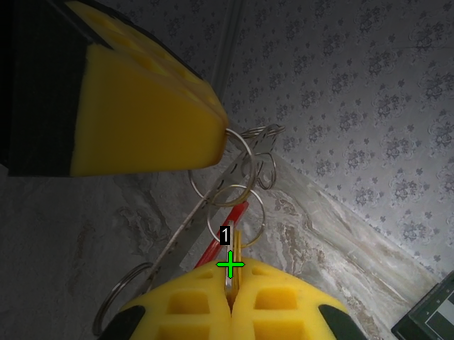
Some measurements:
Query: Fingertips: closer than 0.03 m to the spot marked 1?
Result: yep
